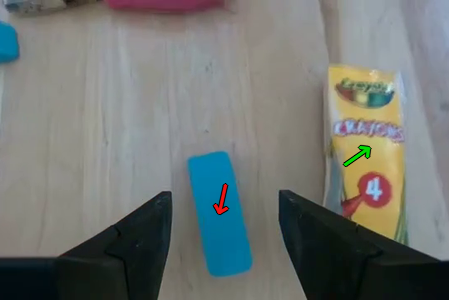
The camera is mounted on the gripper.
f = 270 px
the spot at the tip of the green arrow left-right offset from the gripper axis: right: 0.07 m
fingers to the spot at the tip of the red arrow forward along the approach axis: 0.02 m
